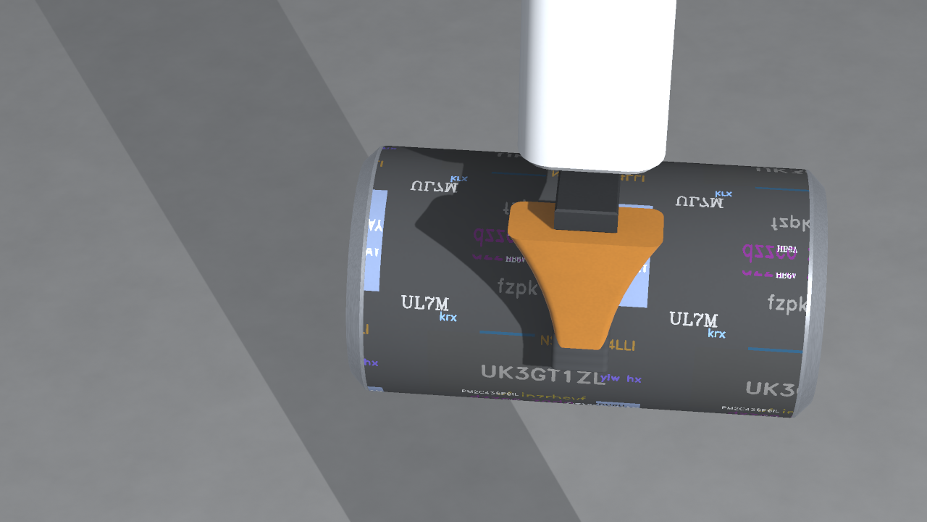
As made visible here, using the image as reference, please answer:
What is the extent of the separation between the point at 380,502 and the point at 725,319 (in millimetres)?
1702

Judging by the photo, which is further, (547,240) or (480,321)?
(480,321)

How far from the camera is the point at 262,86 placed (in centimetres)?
294.4

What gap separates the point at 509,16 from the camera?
3067 millimetres

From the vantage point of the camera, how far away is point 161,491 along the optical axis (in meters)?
2.282

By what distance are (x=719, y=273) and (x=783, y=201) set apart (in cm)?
2.7

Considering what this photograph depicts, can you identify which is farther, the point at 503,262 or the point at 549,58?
the point at 503,262

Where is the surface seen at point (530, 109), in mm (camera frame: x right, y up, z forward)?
(16, 36, 540)

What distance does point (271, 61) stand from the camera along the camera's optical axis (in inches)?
117.97

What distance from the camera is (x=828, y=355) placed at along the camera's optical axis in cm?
241.0

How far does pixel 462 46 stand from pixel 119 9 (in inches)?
19.67

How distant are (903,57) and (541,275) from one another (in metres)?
2.453

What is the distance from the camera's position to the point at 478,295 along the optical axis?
574 mm

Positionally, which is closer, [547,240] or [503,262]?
[547,240]

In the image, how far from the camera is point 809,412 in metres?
2.333

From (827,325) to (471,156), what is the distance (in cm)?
190.3

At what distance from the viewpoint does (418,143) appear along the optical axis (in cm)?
280.8

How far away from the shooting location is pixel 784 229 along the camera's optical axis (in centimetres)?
57.3

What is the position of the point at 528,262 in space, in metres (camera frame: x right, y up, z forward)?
(0.016, 0.000, 0.543)

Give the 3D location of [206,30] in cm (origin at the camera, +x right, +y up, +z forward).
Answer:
(-35.0, 31.3, 307.7)

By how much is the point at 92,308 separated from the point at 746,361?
2.037 m
